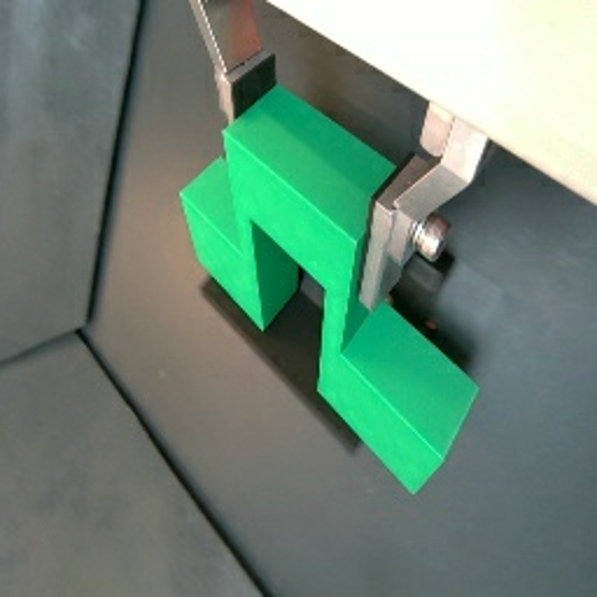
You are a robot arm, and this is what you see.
[request] How much farther away does point (85, 525) sit than point (301, 570)?
(1) 41mm
(2) 23mm
[reply] (1) 41mm
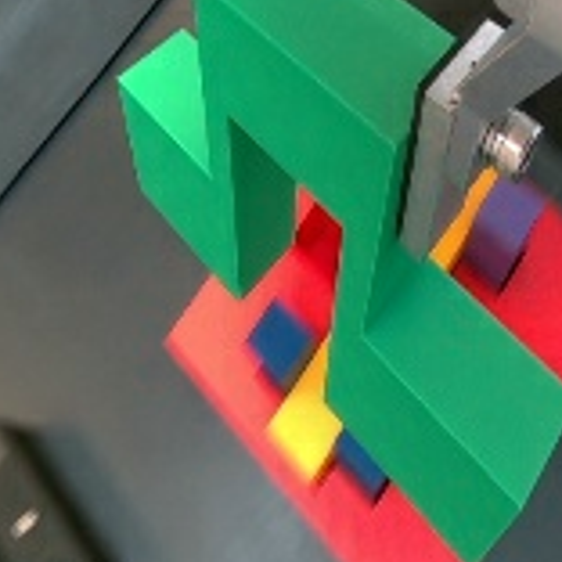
[request] How much farther away does point (178, 271) sit than point (466, 455)?
(1) 339mm
(2) 577mm
[reply] (1) 339mm
